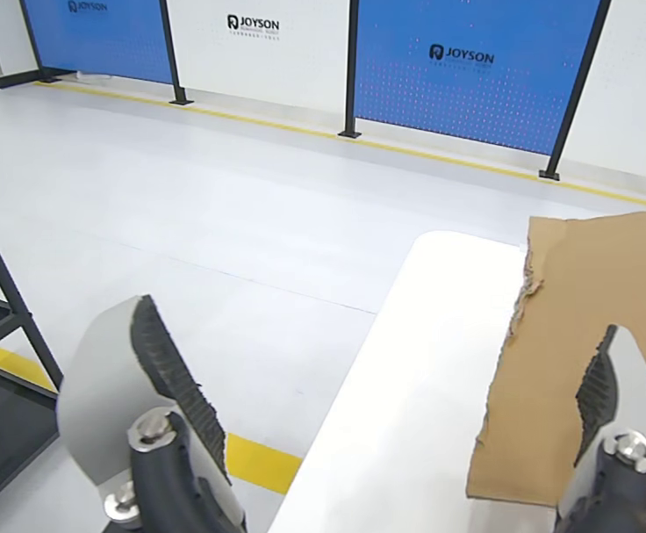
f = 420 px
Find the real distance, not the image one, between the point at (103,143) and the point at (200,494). 305.8 cm
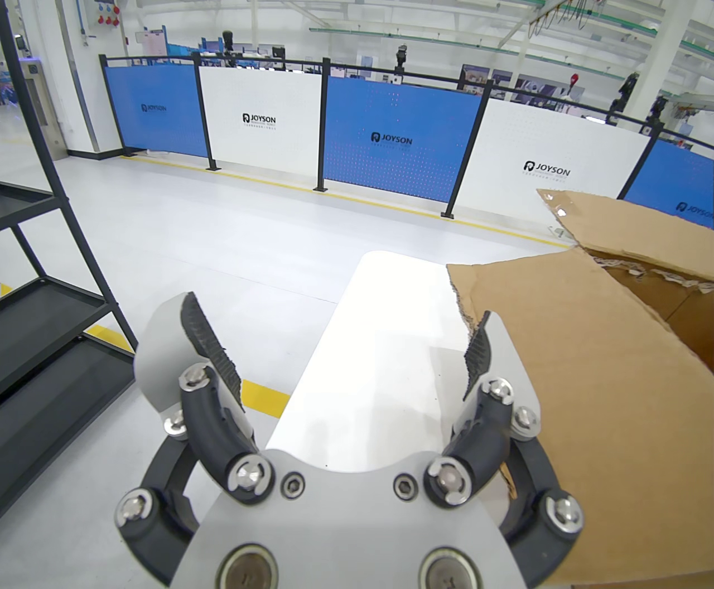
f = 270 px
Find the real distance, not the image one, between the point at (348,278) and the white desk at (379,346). 136.9 cm
